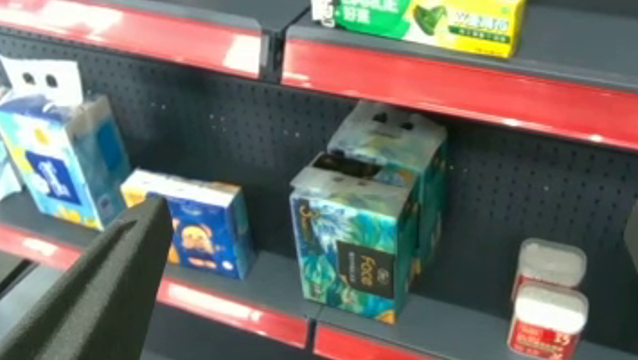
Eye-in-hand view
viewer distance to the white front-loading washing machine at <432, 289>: no white front-loading washing machine in view
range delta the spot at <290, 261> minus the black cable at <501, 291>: not in the image
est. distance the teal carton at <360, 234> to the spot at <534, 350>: 258 millimeters
